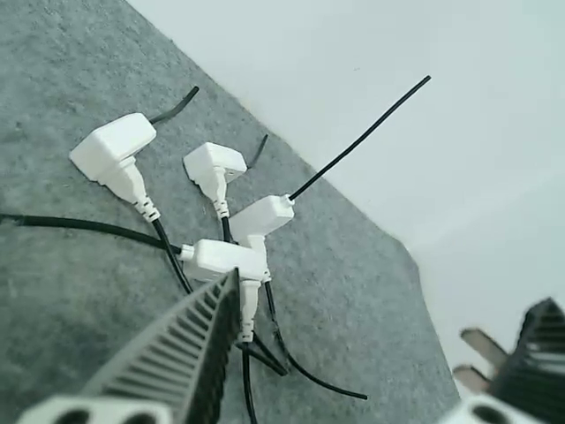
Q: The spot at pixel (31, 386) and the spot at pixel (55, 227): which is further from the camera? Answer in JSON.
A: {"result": "spot at pixel (55, 227)"}
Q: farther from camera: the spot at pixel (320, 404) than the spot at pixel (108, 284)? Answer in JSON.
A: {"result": true}
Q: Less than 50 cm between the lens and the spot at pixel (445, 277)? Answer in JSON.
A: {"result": false}
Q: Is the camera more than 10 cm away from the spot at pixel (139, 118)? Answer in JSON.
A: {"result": true}
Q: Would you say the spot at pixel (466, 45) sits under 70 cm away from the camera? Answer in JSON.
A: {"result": true}
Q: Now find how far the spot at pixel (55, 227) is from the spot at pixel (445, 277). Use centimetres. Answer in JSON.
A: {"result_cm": 62.7}
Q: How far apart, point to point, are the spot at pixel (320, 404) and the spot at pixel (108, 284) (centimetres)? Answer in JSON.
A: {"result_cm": 18.6}
